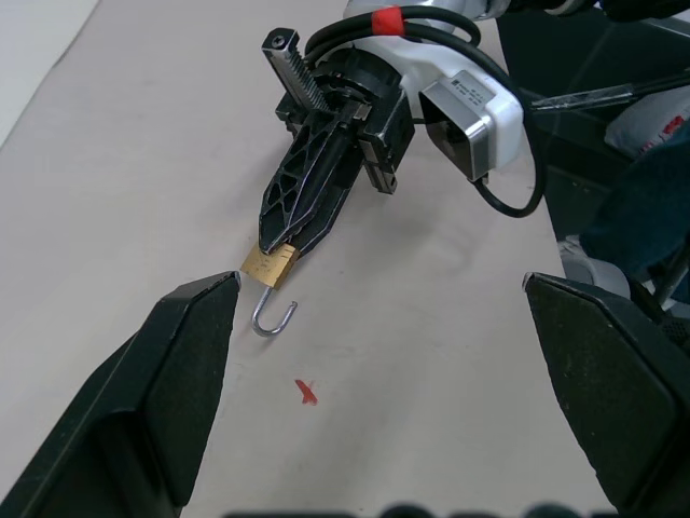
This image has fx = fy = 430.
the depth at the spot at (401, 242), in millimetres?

about 266 millimetres

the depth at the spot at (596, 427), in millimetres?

about 76 millimetres

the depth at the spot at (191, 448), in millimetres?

about 73 millimetres

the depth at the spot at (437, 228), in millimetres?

about 275 millimetres

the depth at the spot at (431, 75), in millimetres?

about 189 millimetres

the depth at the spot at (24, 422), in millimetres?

about 190 millimetres

